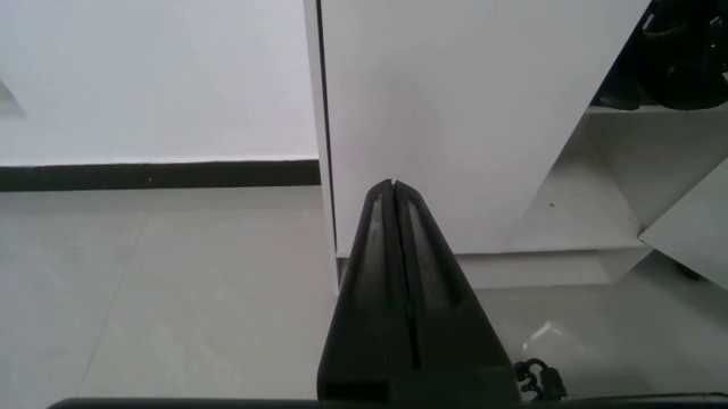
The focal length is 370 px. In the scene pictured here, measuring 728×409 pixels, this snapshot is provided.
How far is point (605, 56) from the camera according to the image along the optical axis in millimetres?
330

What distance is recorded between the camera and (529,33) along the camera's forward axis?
0.313 meters

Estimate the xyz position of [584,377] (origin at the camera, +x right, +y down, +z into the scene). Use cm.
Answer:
(38.8, 28.9, 62.3)

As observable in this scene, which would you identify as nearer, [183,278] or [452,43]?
[452,43]

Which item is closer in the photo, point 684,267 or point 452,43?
point 452,43

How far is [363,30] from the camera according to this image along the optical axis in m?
0.305

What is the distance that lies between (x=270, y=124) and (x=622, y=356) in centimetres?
77.5

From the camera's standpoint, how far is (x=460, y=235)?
538 mm

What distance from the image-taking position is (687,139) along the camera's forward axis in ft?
1.689

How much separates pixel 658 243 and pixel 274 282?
654 mm

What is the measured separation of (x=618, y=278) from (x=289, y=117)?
70.2 centimetres

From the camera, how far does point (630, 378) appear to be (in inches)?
24.50

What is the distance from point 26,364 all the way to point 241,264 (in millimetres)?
373

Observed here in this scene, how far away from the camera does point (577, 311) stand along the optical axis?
690 mm

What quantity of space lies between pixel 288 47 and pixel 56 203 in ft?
2.048

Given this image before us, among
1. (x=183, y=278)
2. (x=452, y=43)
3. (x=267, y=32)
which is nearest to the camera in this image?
(x=452, y=43)

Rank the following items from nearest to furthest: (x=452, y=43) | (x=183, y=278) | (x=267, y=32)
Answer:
(x=452, y=43) < (x=267, y=32) < (x=183, y=278)

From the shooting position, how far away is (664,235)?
56.2cm

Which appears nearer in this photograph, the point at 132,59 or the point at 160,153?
the point at 132,59

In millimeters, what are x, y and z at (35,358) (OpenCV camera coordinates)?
(-540, 251, 619)

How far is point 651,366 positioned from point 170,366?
829 millimetres

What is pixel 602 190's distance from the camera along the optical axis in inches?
25.72

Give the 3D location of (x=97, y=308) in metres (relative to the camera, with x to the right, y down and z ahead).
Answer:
(-0.473, 0.180, 0.669)
